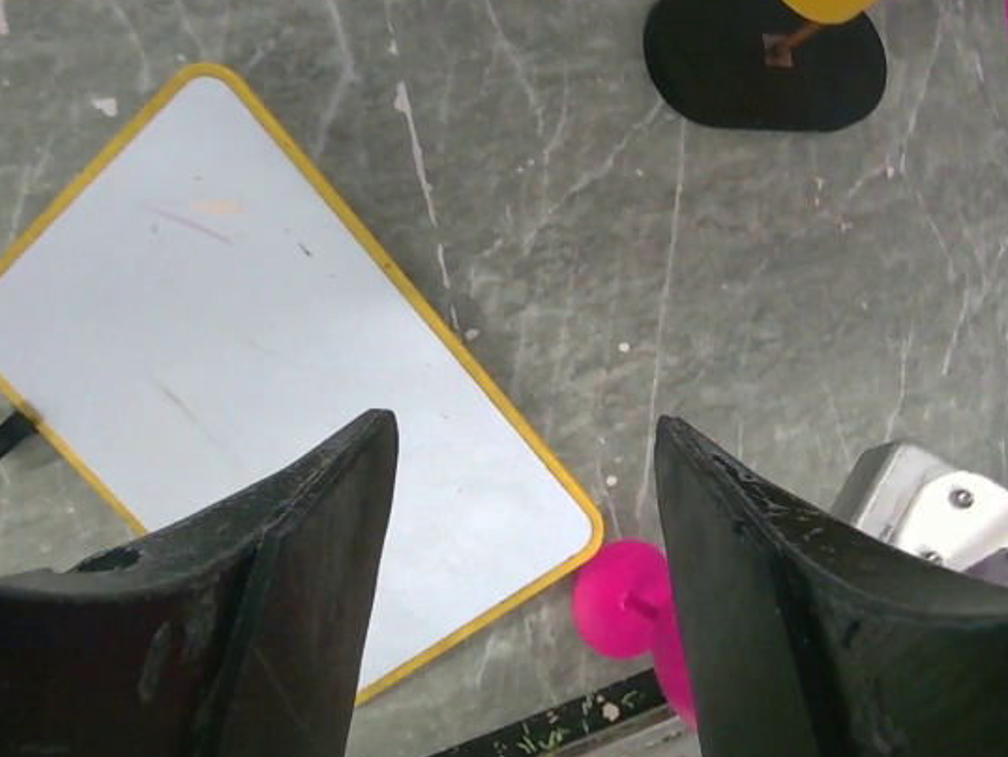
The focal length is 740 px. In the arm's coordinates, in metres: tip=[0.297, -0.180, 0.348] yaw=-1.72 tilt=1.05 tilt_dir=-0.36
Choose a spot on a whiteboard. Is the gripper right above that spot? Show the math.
Whiteboard: at (199, 313)
Going straight down, the gripper lands at: (361, 441)
Error right in the picture ≈ -0.090 m
Error up in the picture ≈ 0.060 m
Picture right, in the arm's axes = (cos(yaw), sin(yaw)) = (cos(-1.72), sin(-1.72)) = (-0.149, -0.989)
Picture up, in the arm's axes = (-sin(yaw), cos(yaw)) = (0.989, -0.149)
Move = error right × picture right + error up × picture up = -0.090 × (-0.149, -0.989) + 0.060 × (0.989, -0.149) = (0.073, 0.080) m
Goal = tip + move = (0.297, -0.180) + (0.073, 0.080) = (0.370, -0.100) m
Distance to move = √(0.073² + 0.080²) = 0.108 m
Lined up (within 0.02 m)? 0.108 ≥ 0.02, so no
